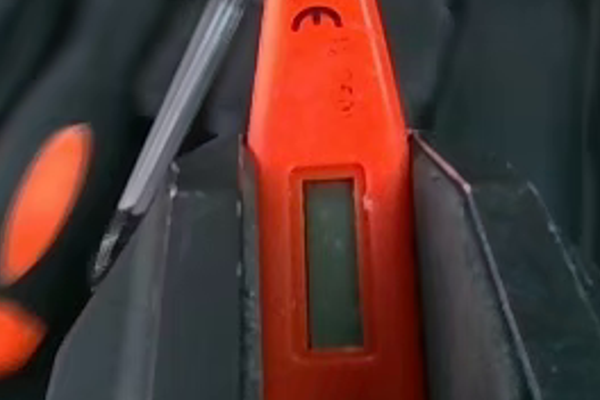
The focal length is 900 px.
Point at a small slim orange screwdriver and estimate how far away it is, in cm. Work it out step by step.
Position in the image: (326, 185)
Edge pixels: (253, 170), (408, 166)
Size in the image = √((408 - 253)² + (170 - 166)²) = 155 px
Physical size ≈ 1.5 cm
Depth = focal length × physical size / size in the image = 900 × 1.5 / 155 = 8.7 cm
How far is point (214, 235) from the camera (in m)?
0.075
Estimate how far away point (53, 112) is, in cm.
16.6
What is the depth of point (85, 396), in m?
0.062
